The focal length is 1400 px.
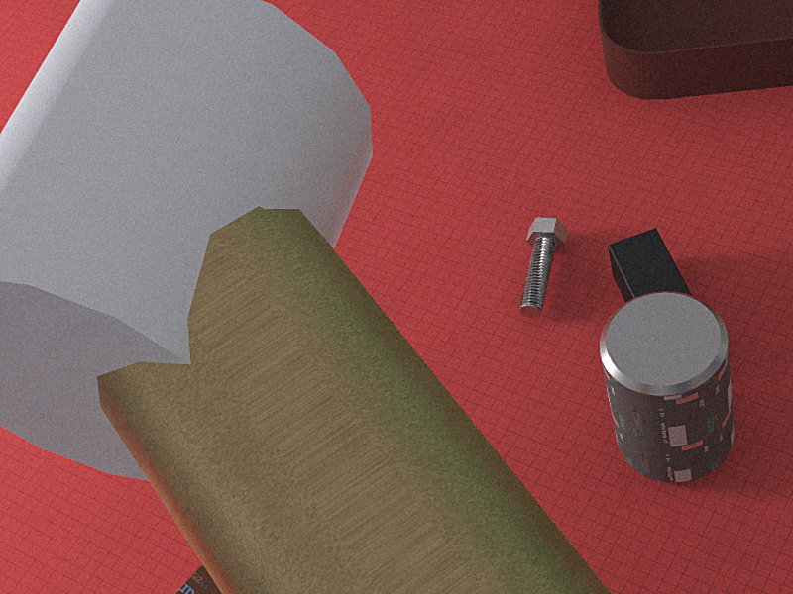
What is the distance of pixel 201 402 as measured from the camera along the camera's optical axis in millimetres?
370

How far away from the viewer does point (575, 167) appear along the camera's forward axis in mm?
1056

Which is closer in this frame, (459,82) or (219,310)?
(219,310)

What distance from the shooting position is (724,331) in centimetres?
81.3

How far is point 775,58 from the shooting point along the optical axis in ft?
3.400

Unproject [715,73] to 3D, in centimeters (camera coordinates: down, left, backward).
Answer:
(-16.8, -23.9, -105.2)

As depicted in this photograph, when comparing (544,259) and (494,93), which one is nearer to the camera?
(544,259)

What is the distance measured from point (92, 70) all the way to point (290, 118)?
59mm

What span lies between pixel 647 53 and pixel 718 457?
330mm

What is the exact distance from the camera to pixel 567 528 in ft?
2.887

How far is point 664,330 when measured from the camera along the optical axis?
2.689ft

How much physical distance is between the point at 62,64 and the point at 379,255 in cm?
63.2

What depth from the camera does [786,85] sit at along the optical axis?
1.057m

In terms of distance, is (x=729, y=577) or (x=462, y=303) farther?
(x=462, y=303)

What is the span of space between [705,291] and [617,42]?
258 millimetres

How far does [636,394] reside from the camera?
806 millimetres

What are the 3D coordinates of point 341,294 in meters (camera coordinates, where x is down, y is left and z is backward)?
(-0.001, 0.015, -0.391)
